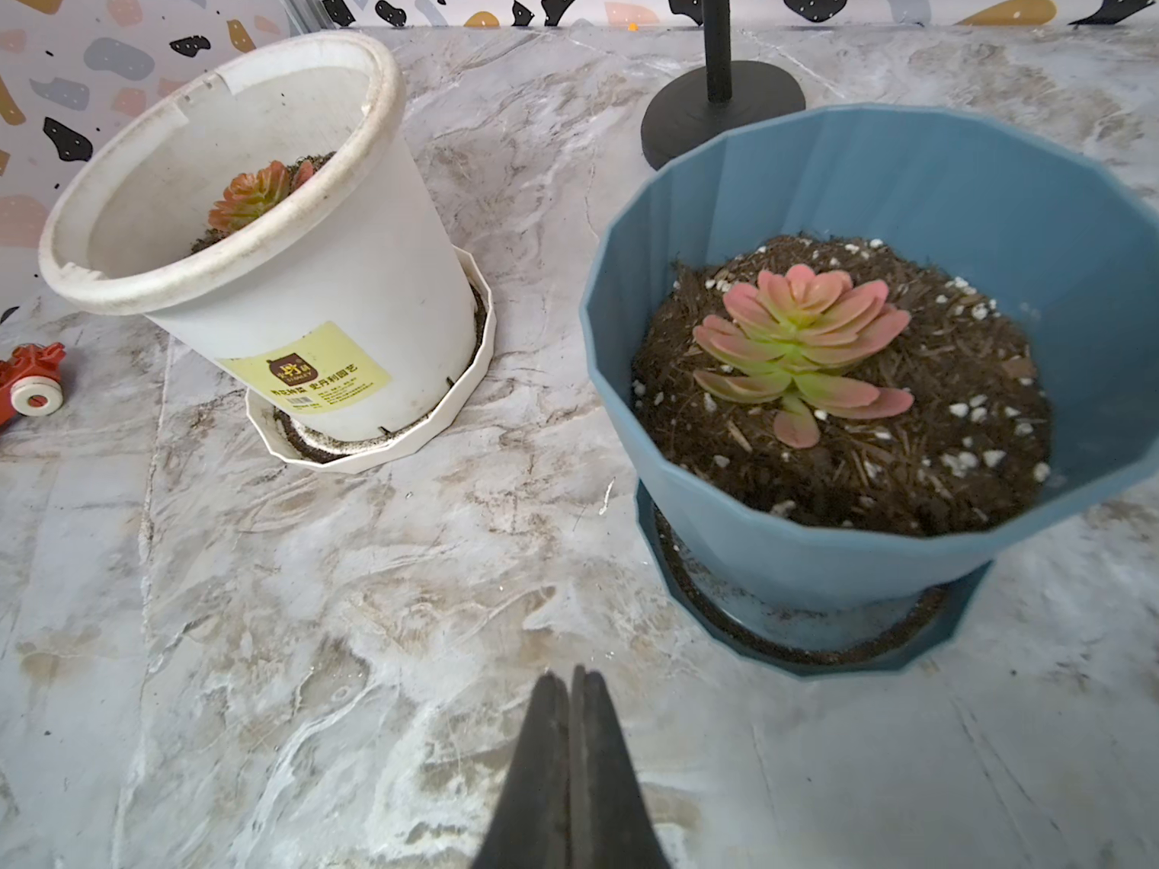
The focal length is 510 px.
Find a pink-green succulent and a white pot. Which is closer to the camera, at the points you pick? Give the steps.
Pink-green succulent: pixel (255, 191), depth ≈ 24.0 cm
White pot: pixel (326, 302), depth ≈ 20.5 cm
Compare the depths: 20.5 < 24.0
Answer: white pot
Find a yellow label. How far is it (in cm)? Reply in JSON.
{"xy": [316, 375], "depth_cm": 22.6}
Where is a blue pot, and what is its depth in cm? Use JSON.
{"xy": [981, 200], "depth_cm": 15.5}
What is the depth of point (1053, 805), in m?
0.164
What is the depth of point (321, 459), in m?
0.293
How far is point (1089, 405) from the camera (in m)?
0.130
